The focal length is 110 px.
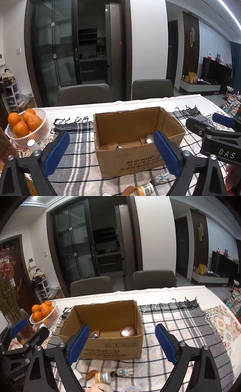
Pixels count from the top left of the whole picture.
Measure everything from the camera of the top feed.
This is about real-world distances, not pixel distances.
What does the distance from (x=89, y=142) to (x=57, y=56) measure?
1410 millimetres

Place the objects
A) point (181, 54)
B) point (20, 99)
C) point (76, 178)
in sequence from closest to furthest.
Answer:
point (76, 178), point (20, 99), point (181, 54)

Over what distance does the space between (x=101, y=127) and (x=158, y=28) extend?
1589 millimetres

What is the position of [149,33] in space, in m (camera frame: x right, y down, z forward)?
(0.420, -0.908, 1.289)

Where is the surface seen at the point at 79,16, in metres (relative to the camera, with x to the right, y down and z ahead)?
(-1.183, -2.541, 2.443)

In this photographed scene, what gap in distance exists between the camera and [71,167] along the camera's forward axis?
28.0 centimetres

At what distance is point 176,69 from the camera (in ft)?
9.032

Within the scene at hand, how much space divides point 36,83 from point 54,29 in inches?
34.92

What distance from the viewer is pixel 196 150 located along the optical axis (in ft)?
1.077

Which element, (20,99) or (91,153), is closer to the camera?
(91,153)

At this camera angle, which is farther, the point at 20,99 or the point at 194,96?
the point at 20,99

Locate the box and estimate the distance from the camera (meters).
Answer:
(135, 155), 0.219 meters

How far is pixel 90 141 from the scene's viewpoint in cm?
39.7

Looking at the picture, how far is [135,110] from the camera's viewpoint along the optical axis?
345 mm

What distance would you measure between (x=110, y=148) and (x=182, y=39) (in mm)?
3062

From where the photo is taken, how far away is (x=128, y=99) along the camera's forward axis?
1680 millimetres

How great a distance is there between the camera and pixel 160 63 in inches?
59.75

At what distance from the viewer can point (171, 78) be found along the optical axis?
3064 millimetres
